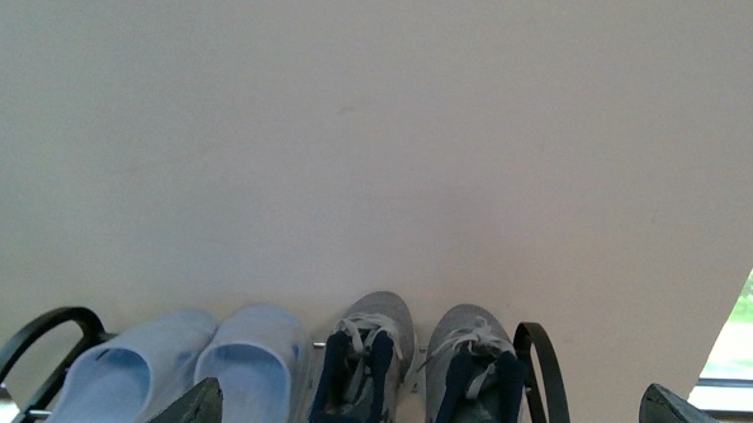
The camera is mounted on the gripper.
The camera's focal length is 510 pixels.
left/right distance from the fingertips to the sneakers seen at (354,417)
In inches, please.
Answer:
left: 1.3 in
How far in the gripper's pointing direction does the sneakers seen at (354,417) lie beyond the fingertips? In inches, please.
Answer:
about 6.9 in
